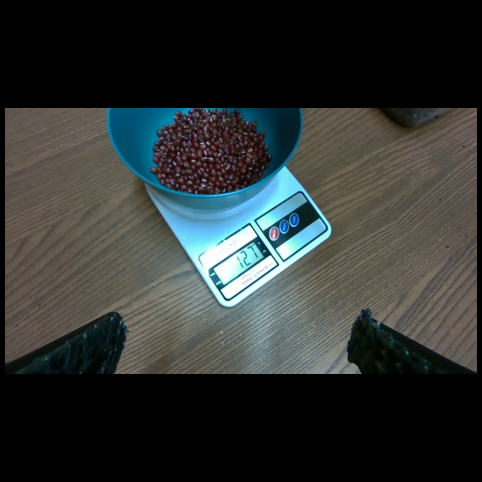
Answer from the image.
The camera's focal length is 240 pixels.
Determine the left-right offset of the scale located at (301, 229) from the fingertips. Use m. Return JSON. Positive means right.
{"right_m": 0.066}

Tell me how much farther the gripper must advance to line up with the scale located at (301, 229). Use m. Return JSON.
{"answer_m": 0.177}

